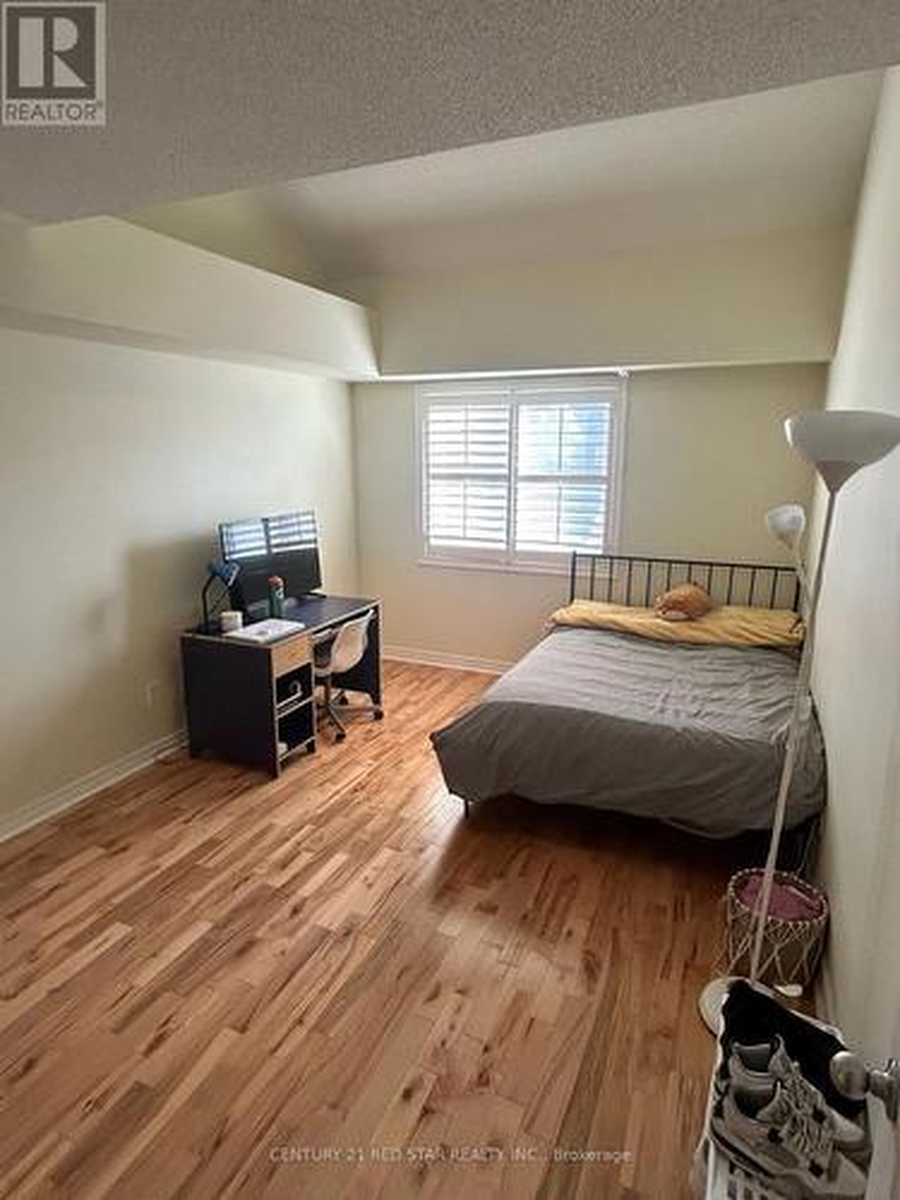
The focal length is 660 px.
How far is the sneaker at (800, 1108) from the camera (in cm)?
126.9
